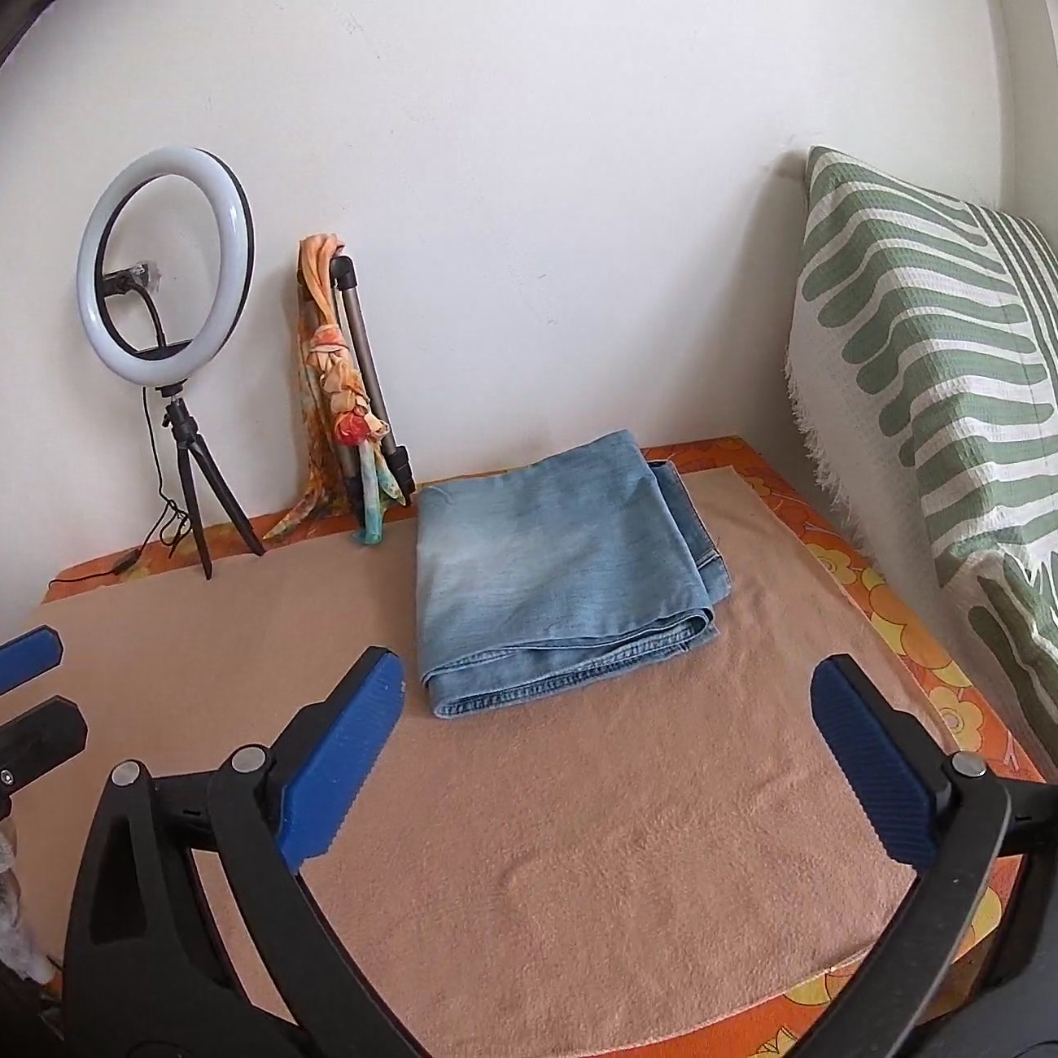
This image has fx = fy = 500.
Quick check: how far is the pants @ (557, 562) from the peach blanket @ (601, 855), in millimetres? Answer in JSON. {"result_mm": 242}
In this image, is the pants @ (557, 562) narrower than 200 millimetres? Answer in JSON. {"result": false}
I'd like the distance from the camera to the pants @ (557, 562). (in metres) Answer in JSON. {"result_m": 0.425}
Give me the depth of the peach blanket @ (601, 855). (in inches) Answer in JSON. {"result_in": 10.0}
